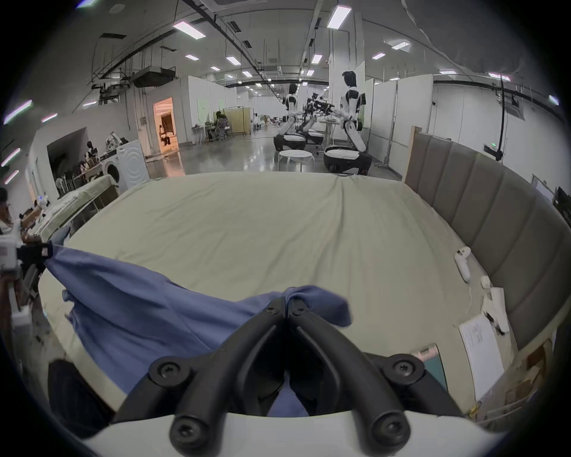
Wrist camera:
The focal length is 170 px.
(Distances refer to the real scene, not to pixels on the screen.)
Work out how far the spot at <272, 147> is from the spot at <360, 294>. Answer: It comes to 4.63 m.
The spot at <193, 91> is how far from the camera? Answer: About 4.70 m.
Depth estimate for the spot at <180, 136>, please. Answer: 5.57 m.
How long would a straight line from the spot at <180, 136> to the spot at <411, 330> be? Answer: Looks like 8.21 m.
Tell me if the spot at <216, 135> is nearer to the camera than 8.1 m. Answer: yes
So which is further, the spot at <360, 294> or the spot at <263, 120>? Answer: The spot at <263, 120> sits farther back.
